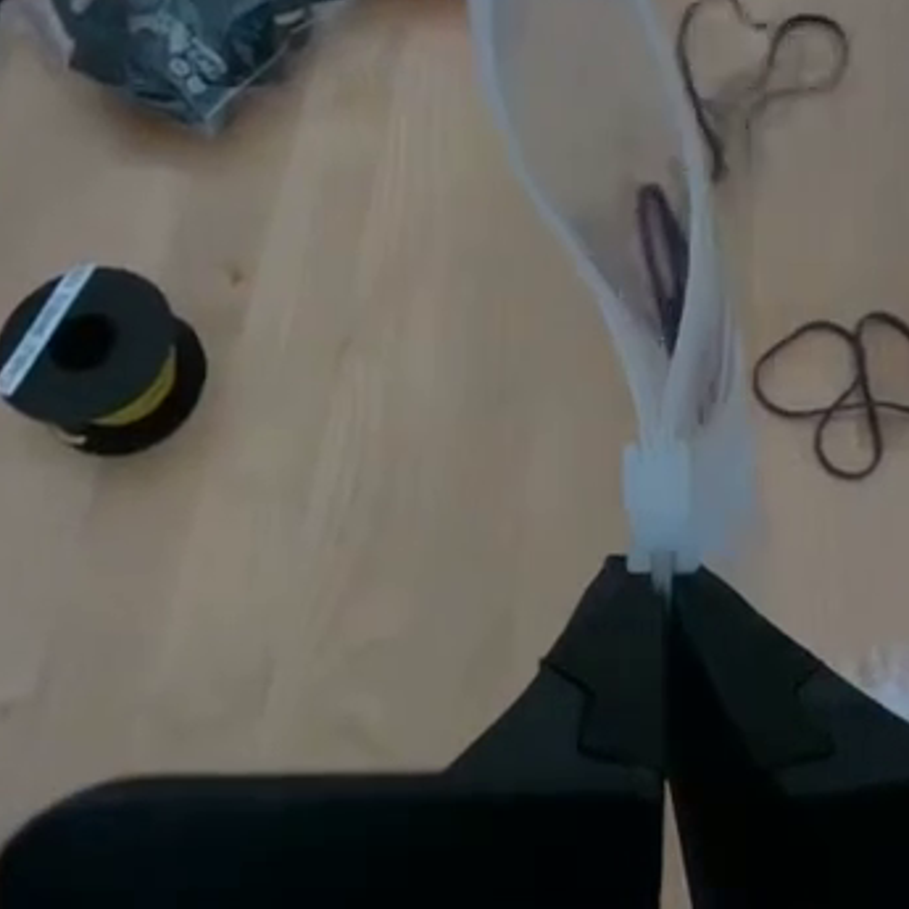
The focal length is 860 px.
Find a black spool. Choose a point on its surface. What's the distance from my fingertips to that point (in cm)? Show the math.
Where the fingertips would meet: at (661, 591), depth ≈ 11.0 cm
Black spool: at (106, 378), depth ≈ 31.6 cm
Ahead = object depth - fingertip depth = 31.6 - 11.0 = 20.6 cm
Right of the fingertips ≈ -18.7 cm
Down from the fingertips ≈ -4.3 cm
Total distance = √(ahead² + right² + down²) = √(20.6² + (-18.7)² + (-4.3)²) = 28.2 cm
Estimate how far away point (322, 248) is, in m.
0.376
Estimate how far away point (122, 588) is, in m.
0.319
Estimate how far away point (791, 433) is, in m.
0.340
